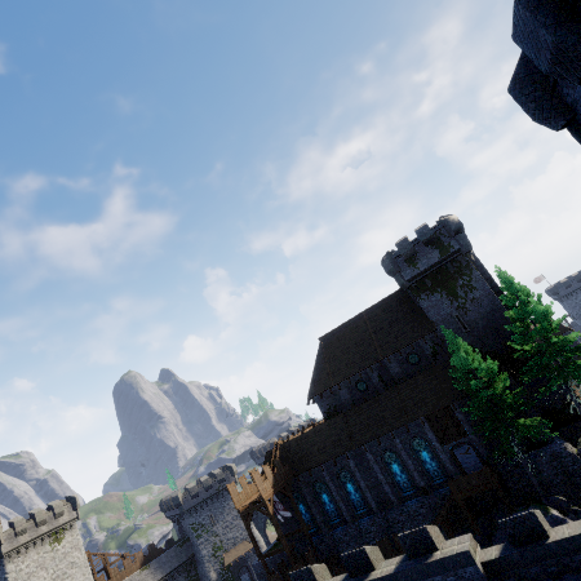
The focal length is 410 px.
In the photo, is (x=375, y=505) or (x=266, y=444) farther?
(x=266, y=444)

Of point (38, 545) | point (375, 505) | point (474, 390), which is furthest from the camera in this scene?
point (38, 545)

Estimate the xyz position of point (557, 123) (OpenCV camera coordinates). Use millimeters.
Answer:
(6678, -4222, 10911)

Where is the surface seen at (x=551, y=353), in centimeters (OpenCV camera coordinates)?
(1888, 455, 3164)

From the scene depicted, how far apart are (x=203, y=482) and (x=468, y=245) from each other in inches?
2175

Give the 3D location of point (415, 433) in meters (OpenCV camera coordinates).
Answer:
(11.00, 12.79, 38.12)

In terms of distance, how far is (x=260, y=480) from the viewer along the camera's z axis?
37292 millimetres

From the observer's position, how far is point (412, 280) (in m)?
41.2

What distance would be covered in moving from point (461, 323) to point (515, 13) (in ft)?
112

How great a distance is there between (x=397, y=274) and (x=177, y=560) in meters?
55.4

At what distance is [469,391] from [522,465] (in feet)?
22.3

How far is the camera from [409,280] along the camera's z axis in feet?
135

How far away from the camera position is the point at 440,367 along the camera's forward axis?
1523 inches

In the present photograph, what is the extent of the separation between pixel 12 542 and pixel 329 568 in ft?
125

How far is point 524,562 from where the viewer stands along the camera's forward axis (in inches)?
623

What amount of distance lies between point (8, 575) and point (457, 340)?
55.2m

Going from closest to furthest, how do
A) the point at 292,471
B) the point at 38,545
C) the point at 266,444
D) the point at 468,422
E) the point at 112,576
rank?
the point at 468,422
the point at 292,471
the point at 38,545
the point at 112,576
the point at 266,444

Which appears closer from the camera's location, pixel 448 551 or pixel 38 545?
pixel 448 551

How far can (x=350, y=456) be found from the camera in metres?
40.2

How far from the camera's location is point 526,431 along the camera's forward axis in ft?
107

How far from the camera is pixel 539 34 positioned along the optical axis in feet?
27.2

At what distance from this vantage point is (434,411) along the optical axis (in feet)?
121

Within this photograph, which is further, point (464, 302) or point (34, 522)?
point (34, 522)
